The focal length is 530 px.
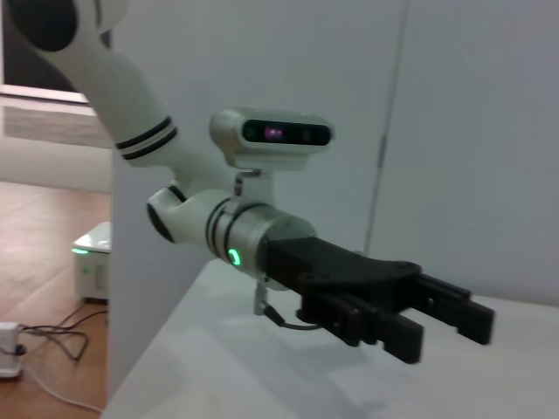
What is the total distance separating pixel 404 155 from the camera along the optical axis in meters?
0.73

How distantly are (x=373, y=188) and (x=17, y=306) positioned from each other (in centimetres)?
174.1

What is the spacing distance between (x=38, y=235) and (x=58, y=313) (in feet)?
2.89

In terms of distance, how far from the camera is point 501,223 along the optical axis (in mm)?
745

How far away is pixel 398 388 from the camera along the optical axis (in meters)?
0.49

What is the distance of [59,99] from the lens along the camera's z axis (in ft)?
18.68

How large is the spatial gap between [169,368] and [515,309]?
482mm

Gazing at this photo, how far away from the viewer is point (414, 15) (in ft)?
2.21

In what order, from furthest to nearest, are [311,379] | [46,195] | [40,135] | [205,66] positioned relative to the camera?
[40,135], [46,195], [205,66], [311,379]

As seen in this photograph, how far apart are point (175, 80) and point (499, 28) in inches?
16.78

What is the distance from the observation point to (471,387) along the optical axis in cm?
51.5

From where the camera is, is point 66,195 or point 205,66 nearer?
point 205,66

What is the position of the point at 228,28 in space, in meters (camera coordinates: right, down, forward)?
(-0.075, -0.241, 0.697)

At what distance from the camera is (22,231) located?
2744mm

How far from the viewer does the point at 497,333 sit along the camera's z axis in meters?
0.64

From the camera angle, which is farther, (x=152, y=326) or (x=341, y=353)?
(x=152, y=326)

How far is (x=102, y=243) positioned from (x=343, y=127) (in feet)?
5.32

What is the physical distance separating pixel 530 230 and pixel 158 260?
0.54 metres

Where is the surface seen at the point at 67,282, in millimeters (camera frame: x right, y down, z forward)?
(-925, 299, 2265)

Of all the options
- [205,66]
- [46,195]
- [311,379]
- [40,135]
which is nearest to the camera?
[311,379]

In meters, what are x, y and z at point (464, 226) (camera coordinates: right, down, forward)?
(0.253, 0.020, 0.751)

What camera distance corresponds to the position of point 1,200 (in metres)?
3.18
